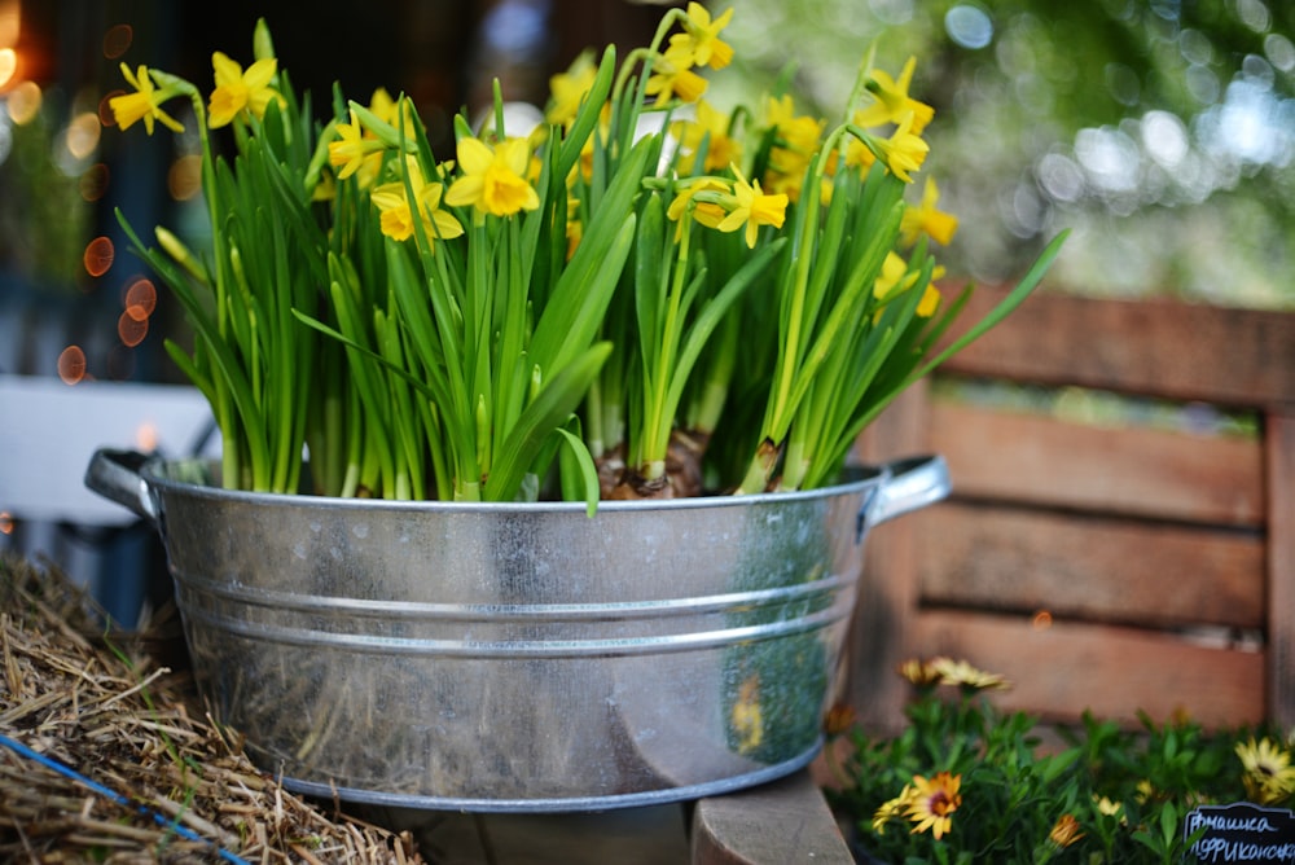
In this picture, how far from the camera is the green leaf located at 543,421 in millimeters? Answer in JSON.
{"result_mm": 664}

Tell me if the tub handle located at 909,487 is farther away than the metal bucket. Answer in JSON.
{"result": true}

depth from camera for the yellow flower located at 790,144
Give it in millimeters. Answer in JSON.
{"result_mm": 853}

What's the length of the vector from the tub handle located at 909,487 to the yellow flower located at 790,144 in millimeters? Answer in JSON.
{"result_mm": 217}

Of pixel 918,289 and pixel 1192,560, which is a longer way from the camera? Answer in JSON.
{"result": "pixel 1192,560"}

I'd like the distance from the camera to pixel 654,235. Give it in millimeters. Answer in JSON.
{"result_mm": 746}

Tell me how far it is between pixel 297,528 and the metal bucket located at 513,632. Give it in millimeters. Answer in JSON.
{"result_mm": 118}

